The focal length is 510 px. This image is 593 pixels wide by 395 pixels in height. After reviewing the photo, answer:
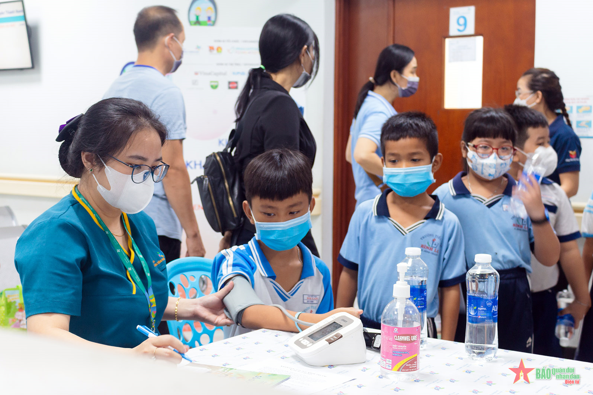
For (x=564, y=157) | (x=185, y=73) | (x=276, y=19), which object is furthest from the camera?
(x=185, y=73)

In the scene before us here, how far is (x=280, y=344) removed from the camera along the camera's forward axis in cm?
129

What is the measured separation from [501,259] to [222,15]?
2609mm

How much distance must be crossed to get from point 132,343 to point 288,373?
40 centimetres

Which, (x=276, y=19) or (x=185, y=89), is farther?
(x=185, y=89)

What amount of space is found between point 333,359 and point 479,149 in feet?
3.64

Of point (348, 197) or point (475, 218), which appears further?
point (348, 197)

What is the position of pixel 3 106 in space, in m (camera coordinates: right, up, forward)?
(-2.40, 0.75, 4.21)

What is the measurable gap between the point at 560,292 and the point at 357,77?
6.37 ft

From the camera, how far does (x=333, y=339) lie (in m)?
1.15

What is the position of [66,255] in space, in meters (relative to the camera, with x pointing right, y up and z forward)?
(-0.48, -0.12, 1.08)

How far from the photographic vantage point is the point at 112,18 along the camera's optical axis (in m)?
3.72

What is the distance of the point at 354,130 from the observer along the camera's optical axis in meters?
2.73

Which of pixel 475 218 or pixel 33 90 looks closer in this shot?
pixel 475 218

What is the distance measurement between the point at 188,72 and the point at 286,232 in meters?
2.16

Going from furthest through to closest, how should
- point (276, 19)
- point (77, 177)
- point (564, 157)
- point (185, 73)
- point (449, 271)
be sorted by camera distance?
1. point (185, 73)
2. point (564, 157)
3. point (276, 19)
4. point (449, 271)
5. point (77, 177)

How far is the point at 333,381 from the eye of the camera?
1061 mm

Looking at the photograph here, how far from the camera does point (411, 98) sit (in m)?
3.39

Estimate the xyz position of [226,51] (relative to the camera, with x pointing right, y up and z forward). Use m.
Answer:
(-0.46, 0.95, 3.34)

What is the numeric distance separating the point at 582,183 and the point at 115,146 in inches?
108

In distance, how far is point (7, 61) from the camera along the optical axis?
4.04 meters

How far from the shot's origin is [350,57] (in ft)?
11.9

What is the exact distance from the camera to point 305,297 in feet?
5.11
